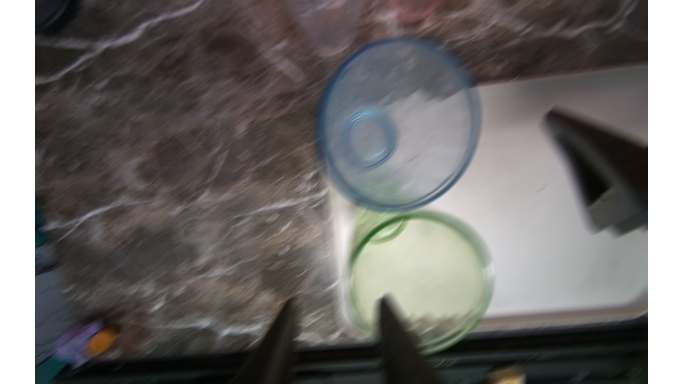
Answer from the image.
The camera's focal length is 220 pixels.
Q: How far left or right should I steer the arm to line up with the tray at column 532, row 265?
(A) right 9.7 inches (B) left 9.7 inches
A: (A)
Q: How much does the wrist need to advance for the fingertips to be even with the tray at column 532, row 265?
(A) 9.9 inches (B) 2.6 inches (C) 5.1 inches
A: (C)
